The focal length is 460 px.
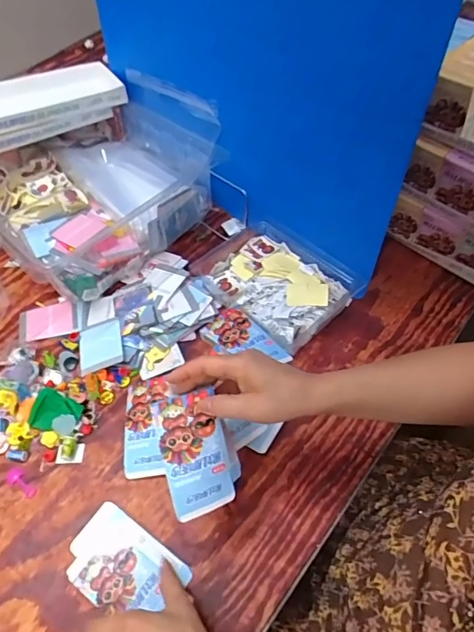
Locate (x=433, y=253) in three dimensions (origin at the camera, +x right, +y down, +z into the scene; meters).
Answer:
(0.309, -0.099, 0.720)

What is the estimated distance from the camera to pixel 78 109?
82.1 centimetres

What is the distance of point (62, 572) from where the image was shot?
1.662 feet

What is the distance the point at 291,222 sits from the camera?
28.38 inches

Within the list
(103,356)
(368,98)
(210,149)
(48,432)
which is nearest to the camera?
(368,98)

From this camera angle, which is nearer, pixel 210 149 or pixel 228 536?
pixel 228 536

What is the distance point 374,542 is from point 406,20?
0.472 m

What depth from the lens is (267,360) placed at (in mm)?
449

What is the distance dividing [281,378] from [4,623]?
392mm

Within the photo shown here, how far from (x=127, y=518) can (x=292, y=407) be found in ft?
0.833

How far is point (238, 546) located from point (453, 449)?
304mm

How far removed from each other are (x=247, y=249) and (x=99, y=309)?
25.2 cm

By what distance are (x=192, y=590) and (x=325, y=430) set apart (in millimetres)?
239

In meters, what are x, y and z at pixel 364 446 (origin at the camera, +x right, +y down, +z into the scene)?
(0.160, 0.164, 0.576)

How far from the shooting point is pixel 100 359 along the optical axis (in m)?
0.654

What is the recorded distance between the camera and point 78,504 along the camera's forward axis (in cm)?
54.6

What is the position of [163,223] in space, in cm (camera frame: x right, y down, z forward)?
(-11.8, -15.0, 74.3)

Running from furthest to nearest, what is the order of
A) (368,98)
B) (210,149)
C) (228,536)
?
(210,149) → (228,536) → (368,98)

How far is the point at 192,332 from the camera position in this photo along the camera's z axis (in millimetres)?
683

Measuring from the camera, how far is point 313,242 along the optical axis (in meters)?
0.710

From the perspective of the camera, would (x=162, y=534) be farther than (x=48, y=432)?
No

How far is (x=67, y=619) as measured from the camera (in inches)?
18.90

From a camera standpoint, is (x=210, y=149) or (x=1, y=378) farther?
(x=210, y=149)
